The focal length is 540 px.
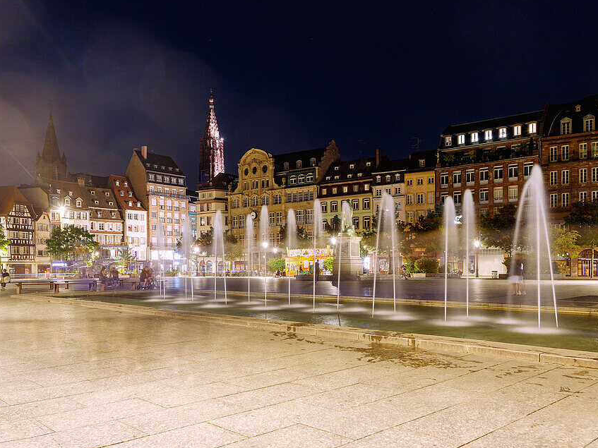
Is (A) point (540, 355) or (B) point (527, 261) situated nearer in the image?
(A) point (540, 355)

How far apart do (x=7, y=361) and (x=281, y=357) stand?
200 inches

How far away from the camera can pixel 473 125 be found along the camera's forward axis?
7921 cm

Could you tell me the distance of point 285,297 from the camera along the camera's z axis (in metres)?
26.0

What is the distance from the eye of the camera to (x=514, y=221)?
58.7 metres

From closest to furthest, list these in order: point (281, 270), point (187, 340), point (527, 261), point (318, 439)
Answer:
point (318, 439), point (187, 340), point (527, 261), point (281, 270)

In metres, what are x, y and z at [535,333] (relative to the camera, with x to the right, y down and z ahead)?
(5.77, 2.67, 13.17)

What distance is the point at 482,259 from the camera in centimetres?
7251

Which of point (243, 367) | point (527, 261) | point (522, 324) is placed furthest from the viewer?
point (527, 261)

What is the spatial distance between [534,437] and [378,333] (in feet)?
21.1

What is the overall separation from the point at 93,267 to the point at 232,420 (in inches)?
2947

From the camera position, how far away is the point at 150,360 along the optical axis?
991 centimetres

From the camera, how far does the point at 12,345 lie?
11.8 metres

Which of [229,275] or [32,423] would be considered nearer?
[32,423]

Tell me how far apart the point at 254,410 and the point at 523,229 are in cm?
5689

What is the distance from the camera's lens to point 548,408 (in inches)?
261

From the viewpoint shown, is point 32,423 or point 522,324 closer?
point 32,423

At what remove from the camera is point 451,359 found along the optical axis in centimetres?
984

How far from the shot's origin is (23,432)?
590 centimetres

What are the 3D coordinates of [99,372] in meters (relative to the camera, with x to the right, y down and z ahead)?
(-3.33, 2.48, 8.97)

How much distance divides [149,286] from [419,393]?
29278mm

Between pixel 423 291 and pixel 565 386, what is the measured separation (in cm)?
2355

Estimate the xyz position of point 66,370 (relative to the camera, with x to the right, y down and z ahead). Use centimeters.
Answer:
(-395, 249, 910)
